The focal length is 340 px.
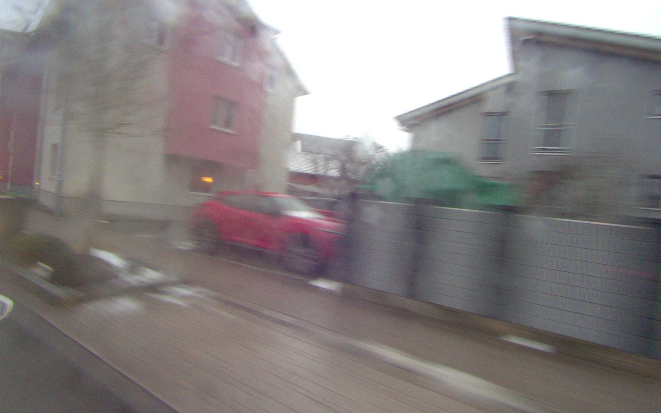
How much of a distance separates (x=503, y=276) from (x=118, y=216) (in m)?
13.6

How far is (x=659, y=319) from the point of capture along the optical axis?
11.9 feet

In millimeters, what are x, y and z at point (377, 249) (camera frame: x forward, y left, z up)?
(5393, -727, -510)

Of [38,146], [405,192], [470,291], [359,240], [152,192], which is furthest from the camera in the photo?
[38,146]

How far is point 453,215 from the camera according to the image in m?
4.81

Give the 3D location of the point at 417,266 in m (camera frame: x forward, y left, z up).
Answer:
(5.01, -1.25, -0.73)

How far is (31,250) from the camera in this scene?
5011 mm

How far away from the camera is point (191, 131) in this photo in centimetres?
1344

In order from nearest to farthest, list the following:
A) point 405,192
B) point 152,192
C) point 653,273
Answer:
point 653,273, point 405,192, point 152,192

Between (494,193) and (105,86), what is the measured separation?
6.88 metres

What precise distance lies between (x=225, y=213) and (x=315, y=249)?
245cm

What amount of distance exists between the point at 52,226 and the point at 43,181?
8.41 metres

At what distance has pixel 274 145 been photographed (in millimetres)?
17947

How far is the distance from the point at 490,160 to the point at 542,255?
12.9 m

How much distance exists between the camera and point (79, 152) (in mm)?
12043

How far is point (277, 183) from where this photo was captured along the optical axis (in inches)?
724

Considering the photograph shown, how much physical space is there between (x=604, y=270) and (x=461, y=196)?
2192mm

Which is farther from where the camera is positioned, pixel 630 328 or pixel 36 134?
pixel 36 134

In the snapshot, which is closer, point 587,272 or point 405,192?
point 587,272

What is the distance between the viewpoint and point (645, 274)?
371cm

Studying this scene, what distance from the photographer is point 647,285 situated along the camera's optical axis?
145 inches

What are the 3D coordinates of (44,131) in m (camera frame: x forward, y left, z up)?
(15.87, 13.43, 3.76)

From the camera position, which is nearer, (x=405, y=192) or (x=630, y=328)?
(x=630, y=328)
